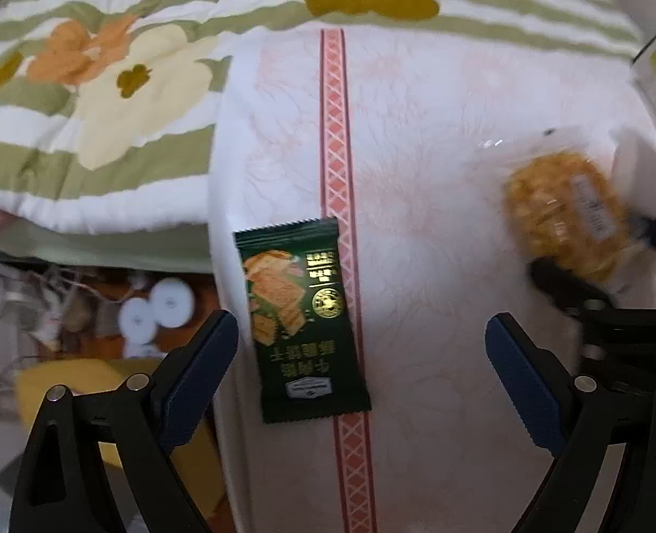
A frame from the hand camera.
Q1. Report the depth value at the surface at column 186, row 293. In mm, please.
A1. 787 mm

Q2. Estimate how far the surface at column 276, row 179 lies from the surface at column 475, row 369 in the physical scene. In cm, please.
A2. 14.7 cm

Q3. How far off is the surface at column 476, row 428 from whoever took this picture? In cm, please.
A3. 15.0 cm

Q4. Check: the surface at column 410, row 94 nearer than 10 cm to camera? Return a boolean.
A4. false

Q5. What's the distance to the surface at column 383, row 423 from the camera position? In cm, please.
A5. 15.2 cm

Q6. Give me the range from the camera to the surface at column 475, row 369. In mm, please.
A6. 156 mm

